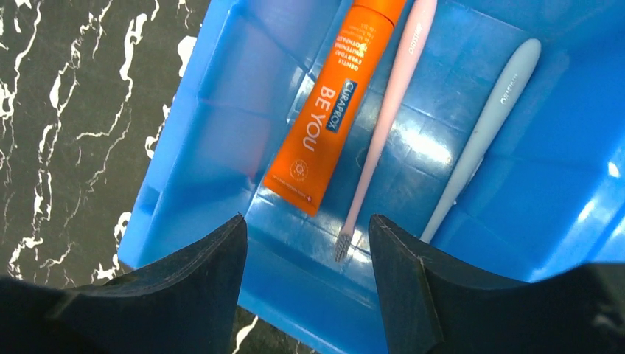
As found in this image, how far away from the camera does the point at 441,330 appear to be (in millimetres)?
68

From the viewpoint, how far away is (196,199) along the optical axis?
6.10 inches

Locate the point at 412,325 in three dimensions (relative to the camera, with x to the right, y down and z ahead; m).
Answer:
(0.027, 0.040, 0.087)

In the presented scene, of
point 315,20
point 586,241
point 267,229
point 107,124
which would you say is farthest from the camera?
point 107,124

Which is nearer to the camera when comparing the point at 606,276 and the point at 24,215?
the point at 606,276

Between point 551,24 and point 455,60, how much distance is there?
0.165ft

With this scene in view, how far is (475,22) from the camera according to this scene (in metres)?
0.193

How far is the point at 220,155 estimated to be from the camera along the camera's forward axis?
0.157 m

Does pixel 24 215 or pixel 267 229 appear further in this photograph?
pixel 24 215

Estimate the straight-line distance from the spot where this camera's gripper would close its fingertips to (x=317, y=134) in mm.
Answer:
69

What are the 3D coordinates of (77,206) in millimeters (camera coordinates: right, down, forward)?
(-206, 22, 275)

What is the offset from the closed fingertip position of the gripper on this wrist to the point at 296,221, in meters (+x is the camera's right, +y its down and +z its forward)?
(-0.004, 0.012, 0.083)

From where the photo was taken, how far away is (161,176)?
0.417 ft

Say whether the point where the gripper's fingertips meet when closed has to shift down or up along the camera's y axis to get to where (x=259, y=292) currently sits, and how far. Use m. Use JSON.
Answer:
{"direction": "down", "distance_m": 0.050}

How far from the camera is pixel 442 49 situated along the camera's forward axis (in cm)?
19.9

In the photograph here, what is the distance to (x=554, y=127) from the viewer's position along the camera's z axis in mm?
139

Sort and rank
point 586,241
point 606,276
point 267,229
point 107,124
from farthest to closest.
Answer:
point 107,124, point 267,229, point 586,241, point 606,276

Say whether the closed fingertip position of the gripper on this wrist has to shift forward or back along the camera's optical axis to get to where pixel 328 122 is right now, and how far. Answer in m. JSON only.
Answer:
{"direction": "forward", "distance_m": 0.045}

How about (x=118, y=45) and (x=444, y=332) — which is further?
(x=118, y=45)

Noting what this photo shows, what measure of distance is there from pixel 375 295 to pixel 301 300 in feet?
0.188

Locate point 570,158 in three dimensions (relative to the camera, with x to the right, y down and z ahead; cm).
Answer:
(9.4, -0.8, 11.5)

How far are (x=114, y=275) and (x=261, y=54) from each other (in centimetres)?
24.2

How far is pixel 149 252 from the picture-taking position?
0.138 meters

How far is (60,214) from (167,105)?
0.147 m

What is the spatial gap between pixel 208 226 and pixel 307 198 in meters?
0.064

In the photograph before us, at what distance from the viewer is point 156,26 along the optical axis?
240 millimetres

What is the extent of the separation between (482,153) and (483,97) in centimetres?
3.5
